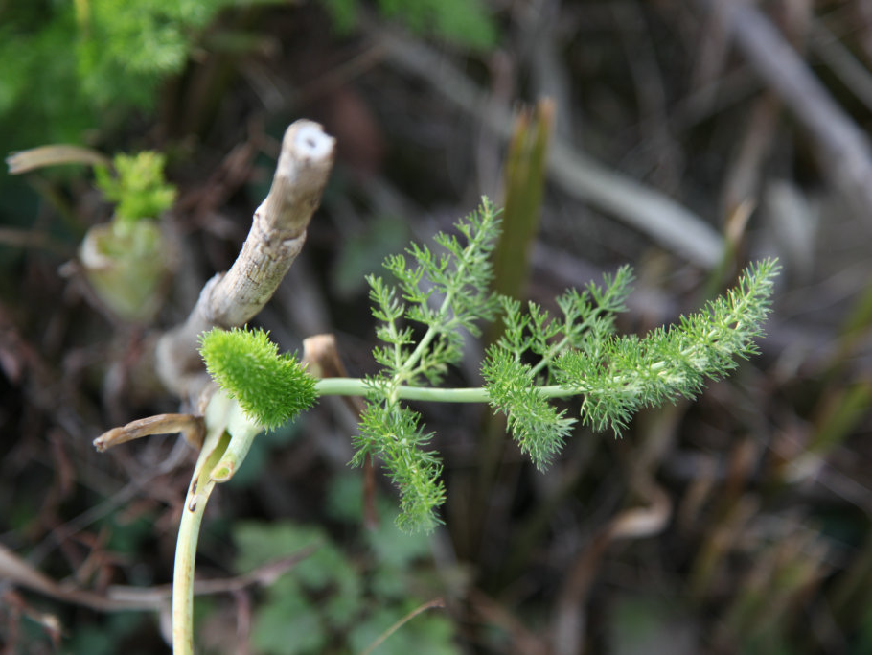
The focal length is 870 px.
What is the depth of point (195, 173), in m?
0.312
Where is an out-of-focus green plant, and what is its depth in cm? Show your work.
Location: (130, 229)
Edge pixels: (87, 149), (154, 312)
Size in pixels = sqrt((154 - 87)^2 + (312 - 149)^2) = 176 px
Real size ≈ 4.5 cm
Distance from the camera = focal length * real size / size in pixels = 870 * 4.5 / 176 = 22.2 cm
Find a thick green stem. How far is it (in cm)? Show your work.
Location: (425, 391)
Edge pixels: (314, 386), (579, 393)
Size in pixels = sqrt((579 - 314)^2 + (393 - 386)^2) = 265 px
Real size ≈ 4.9 cm
Distance from the camera = focal length * real size / size in pixels = 870 * 4.9 / 265 = 16.1 cm
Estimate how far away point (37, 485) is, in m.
0.296
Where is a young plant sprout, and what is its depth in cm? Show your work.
Location: (506, 364)
Edge pixels: (223, 387), (762, 329)
Size in pixels = sqrt((762 - 223)^2 + (387 - 329)^2) = 542 px
Real size ≈ 9.7 cm
Distance from the camera = focal length * real size / size in pixels = 870 * 9.7 / 542 = 15.6 cm
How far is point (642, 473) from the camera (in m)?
0.329
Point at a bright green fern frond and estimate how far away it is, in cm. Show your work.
Location: (670, 355)
Edge pixels: (584, 400), (768, 303)
Size in pixels = sqrt((768 - 584)^2 + (400 - 303)^2) = 208 px
Real size ≈ 3.7 cm
Distance from the camera = focal length * real size / size in pixels = 870 * 3.7 / 208 = 15.5 cm
